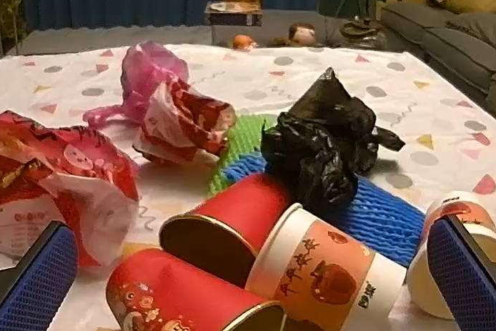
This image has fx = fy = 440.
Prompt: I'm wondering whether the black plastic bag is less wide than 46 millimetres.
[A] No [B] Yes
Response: A

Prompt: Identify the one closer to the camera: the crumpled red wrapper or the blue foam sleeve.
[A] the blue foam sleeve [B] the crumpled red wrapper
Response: B

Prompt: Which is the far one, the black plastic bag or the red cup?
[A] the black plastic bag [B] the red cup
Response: A

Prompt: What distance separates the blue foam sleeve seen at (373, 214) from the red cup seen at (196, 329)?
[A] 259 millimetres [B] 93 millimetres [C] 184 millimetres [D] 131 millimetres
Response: C

